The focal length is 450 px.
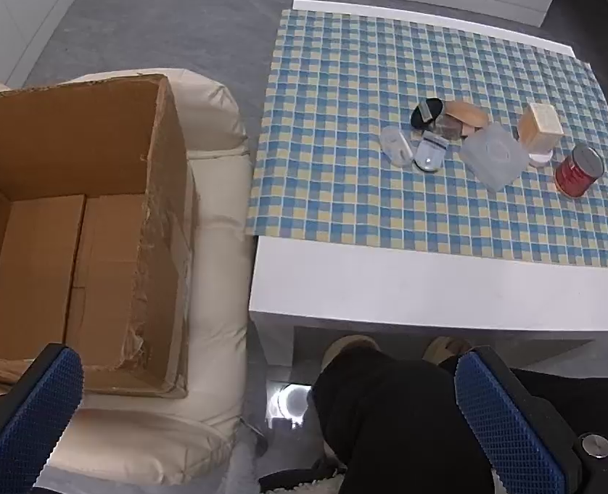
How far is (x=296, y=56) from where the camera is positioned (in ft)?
2.057

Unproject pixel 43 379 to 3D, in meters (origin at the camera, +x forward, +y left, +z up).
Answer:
(0.085, 0.058, -0.031)

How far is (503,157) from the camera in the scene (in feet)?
1.781

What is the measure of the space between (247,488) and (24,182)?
471 millimetres

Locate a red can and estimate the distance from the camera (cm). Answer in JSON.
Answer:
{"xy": [577, 168], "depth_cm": 50.6}

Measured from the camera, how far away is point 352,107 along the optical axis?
1.934 feet

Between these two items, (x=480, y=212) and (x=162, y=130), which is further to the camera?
(x=480, y=212)

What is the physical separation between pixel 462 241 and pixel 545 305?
137mm

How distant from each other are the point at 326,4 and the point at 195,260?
0.489 m

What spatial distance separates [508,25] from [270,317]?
4.795 feet

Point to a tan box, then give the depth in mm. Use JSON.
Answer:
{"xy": [541, 125], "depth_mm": 512}

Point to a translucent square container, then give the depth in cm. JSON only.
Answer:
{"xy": [490, 157], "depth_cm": 54.3}

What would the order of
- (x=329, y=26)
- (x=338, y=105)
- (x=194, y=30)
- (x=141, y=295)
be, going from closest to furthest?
(x=141, y=295), (x=338, y=105), (x=329, y=26), (x=194, y=30)

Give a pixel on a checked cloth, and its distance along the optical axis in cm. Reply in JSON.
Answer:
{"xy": [343, 80], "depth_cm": 61.0}

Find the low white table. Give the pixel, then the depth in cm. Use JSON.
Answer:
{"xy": [445, 290], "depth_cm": 49.3}

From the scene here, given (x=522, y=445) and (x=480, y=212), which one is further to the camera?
(x=480, y=212)

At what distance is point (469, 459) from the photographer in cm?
31.2

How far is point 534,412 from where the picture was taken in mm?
81

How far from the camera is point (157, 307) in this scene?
1.104ft

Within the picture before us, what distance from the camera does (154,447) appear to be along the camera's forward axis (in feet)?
1.186

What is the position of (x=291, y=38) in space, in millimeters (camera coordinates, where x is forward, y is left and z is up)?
(643, 16, 326)

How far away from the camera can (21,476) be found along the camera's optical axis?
69 mm
